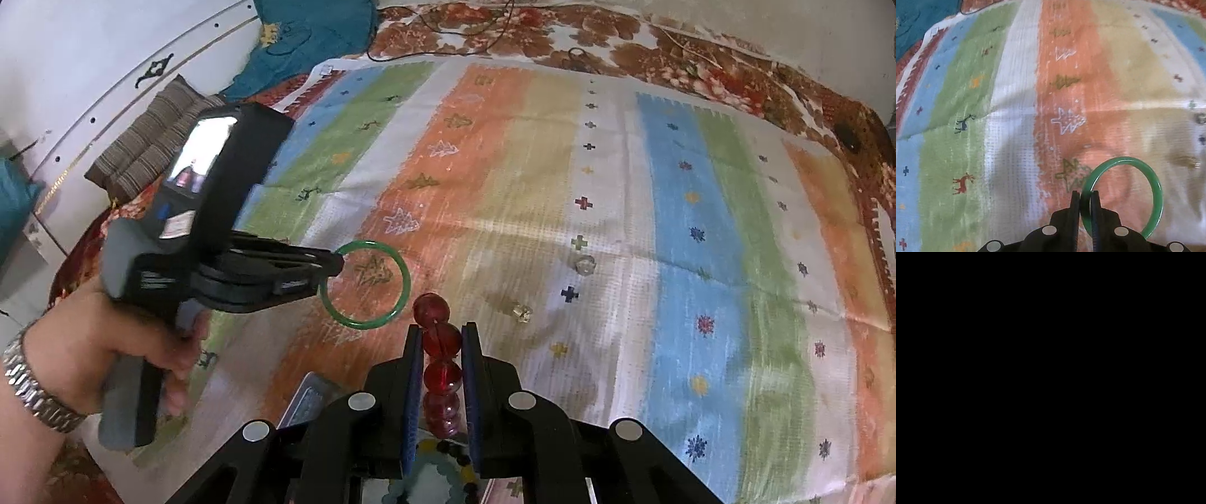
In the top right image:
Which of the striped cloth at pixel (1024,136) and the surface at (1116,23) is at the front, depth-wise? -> striped cloth at pixel (1024,136)
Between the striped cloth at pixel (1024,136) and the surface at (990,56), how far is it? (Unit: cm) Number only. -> 19.0
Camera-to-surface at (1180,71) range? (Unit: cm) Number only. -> 25.1
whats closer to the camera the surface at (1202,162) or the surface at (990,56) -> surface at (1202,162)
